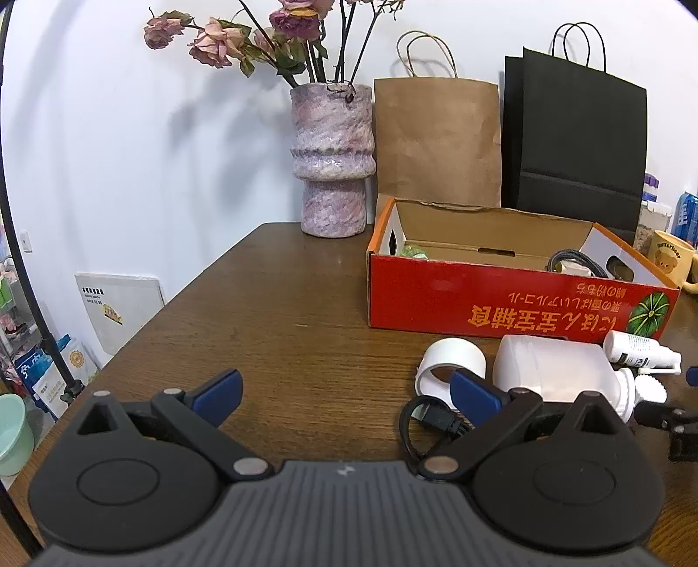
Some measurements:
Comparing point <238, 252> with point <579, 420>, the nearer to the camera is point <579, 420>.
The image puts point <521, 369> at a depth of 6.9 in.
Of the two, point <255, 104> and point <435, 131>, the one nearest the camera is point <435, 131>.
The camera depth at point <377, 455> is 6.9 in.
